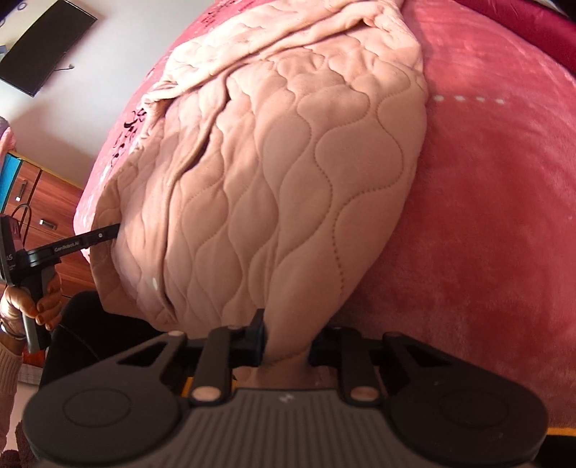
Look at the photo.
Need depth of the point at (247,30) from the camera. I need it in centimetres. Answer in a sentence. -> The camera is 23.5 centimeters from the point at (247,30).
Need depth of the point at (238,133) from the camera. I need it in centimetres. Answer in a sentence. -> The camera is 20.5 centimeters from the point at (238,133).
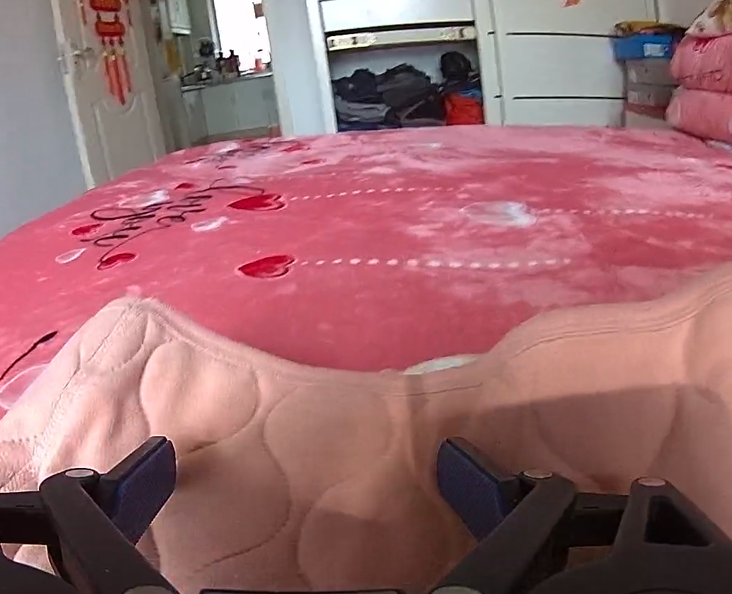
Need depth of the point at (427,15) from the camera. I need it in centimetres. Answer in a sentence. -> The camera is 200.7 centimeters from the point at (427,15).
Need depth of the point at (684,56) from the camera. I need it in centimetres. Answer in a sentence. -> The camera is 113.8 centimeters from the point at (684,56).
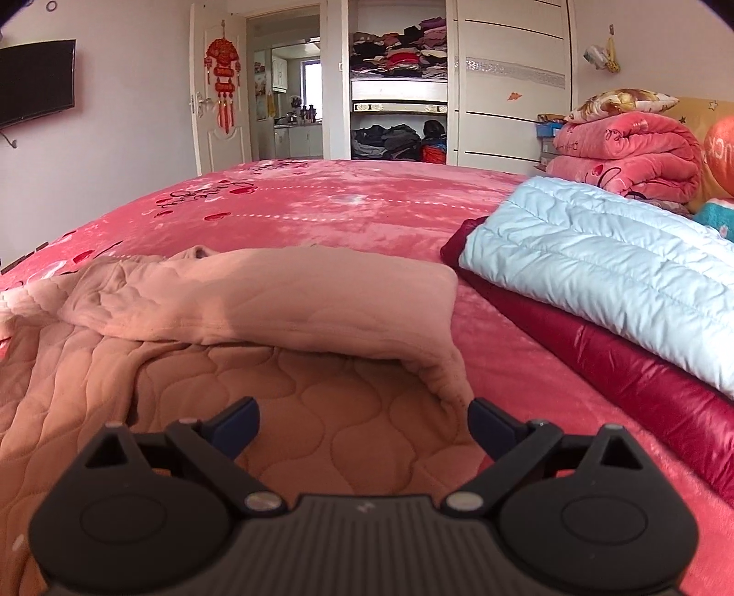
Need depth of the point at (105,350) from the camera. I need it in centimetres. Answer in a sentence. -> The camera is 19.9 centimeters from the point at (105,350).
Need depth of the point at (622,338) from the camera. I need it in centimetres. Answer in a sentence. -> The camera is 18.4 centimeters from the point at (622,338).
